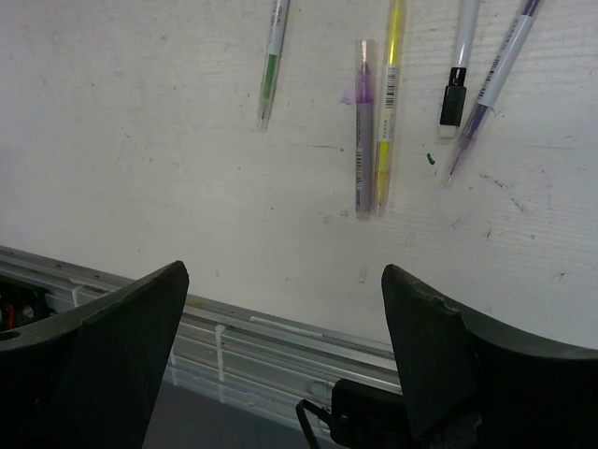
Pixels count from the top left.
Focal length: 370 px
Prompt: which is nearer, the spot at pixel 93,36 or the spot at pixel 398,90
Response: spot at pixel 398,90

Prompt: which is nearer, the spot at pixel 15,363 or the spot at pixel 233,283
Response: spot at pixel 15,363

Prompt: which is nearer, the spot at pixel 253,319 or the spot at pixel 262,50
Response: spot at pixel 262,50

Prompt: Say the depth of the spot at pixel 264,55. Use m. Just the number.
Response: 0.268

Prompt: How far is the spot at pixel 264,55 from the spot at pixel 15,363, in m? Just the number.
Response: 0.258

